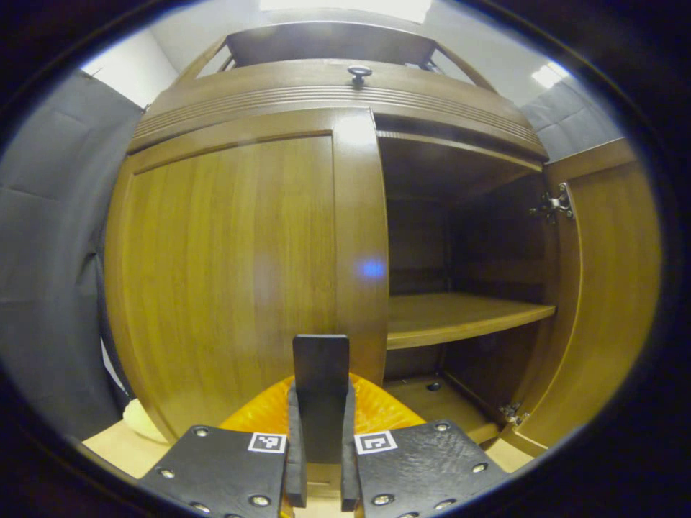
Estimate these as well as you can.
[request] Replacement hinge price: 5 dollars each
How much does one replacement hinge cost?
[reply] One replacement hinge costs 5 dollars.
[request] Can you estimate how far the spot at (229, 357) is from the shoe cabinet at pixel (318, 93)? Give it in inches. Digits only.
[reply] 9.6
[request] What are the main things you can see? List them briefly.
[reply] Wooden cabinet, black gripper, dark curtains, ceiling lights
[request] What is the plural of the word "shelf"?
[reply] Shelves
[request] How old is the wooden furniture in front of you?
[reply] Can't tell from the photo
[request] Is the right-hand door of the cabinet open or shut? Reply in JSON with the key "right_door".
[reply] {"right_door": "open"}
